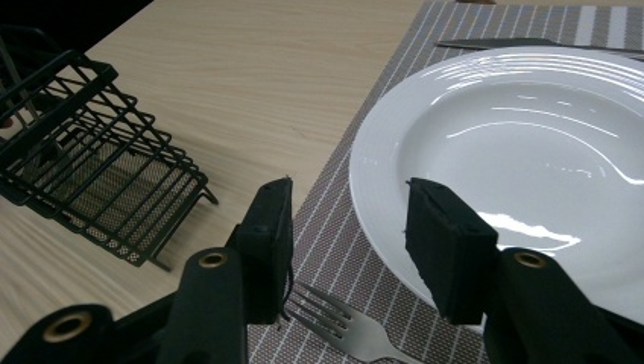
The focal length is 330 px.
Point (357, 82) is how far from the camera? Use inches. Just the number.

12.8

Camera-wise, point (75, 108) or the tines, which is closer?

point (75, 108)

